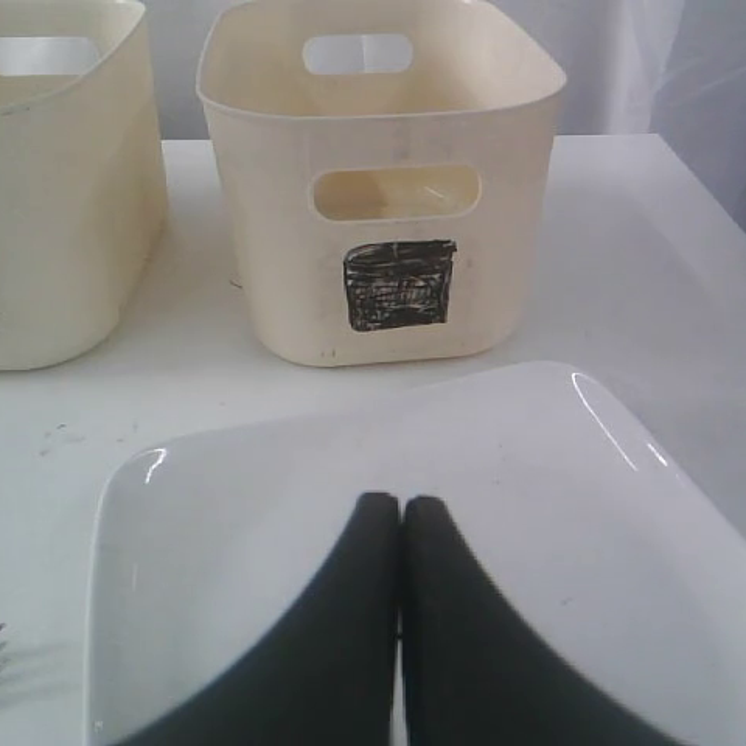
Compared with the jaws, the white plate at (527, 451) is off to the right.
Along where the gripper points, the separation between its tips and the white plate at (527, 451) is 9.0 in.
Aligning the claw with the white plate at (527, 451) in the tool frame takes 2.6 in right and 4.3 in down.
